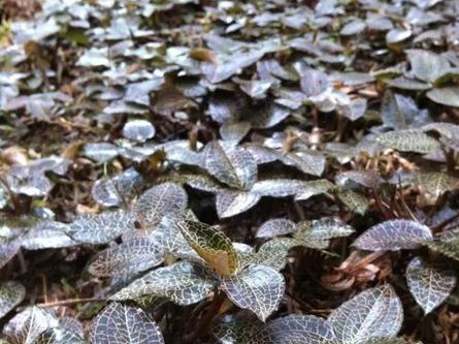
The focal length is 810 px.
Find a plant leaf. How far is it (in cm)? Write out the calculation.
Location: (171, 284)
Edge pixels: (110, 298), (215, 279)
Apparent span = sqrt((215 - 110)**2 + (298 - 279)**2) = 107 px
True span ~ 4.6 cm
Distance from the camera = focal length * true span / apparent span = 810 * 4.6 / 107 = 34.8 cm
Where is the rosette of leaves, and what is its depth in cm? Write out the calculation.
Location: (211, 275)
Edge pixels: (115, 293), (284, 281)
Apparent span = sqrt((284 - 115)**2 + (293 - 281)**2) = 169 px
True span ~ 7.4 cm
Distance from the camera = focal length * true span / apparent span = 810 * 7.4 / 169 = 35.5 cm
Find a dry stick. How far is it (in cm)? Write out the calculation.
Location: (70, 302)
Edge pixels: (38, 305), (104, 299)
Apparent span = sqrt((104 - 38)**2 + (305 - 299)**2) = 66 px
True span ~ 3.5 cm
Distance from the camera = focal length * true span / apparent span = 810 * 3.5 / 66 = 43.0 cm
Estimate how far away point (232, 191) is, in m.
0.455
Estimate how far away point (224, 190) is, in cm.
45.7
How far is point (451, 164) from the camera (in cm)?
47.9
